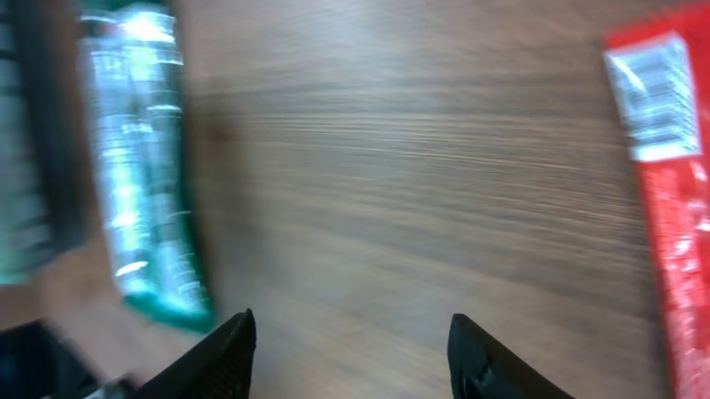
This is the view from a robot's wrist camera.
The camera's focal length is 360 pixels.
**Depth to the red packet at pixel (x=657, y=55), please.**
It's roughly 0.098 m from the lens.

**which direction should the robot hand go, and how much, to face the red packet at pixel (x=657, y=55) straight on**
Shift 0.084 m right and 0.066 m up.

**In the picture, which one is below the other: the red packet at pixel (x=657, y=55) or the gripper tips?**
The gripper tips appear below the red packet at pixel (x=657, y=55) in the picture.

